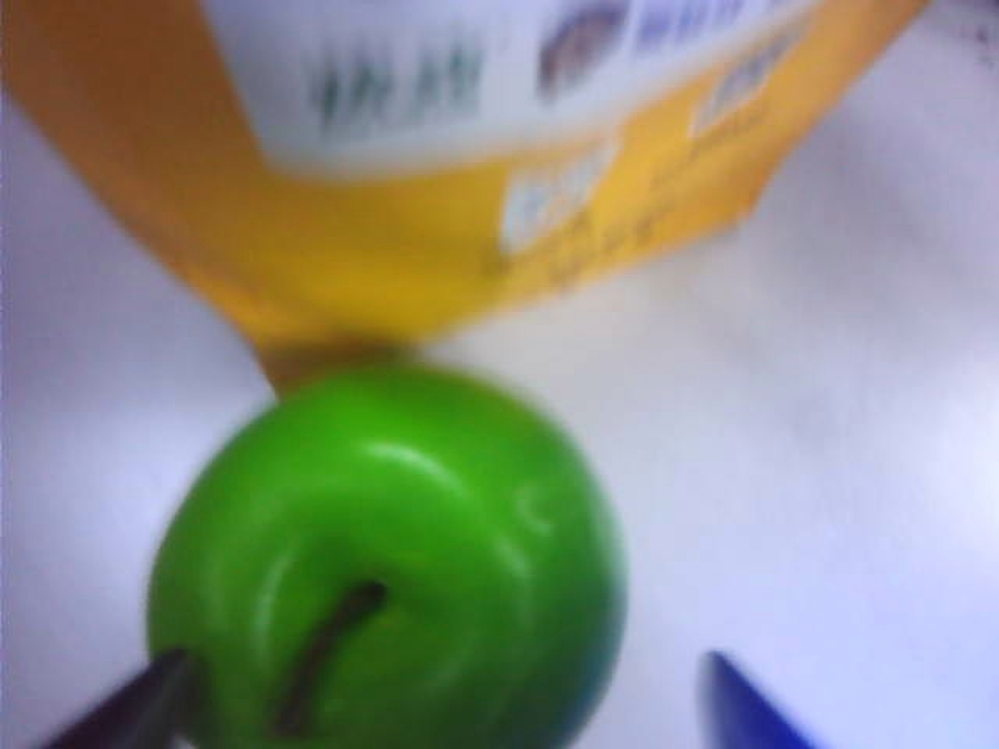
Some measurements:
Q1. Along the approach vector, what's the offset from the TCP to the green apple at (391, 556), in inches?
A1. 0.2 inches

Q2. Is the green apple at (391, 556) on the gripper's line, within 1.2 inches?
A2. Yes

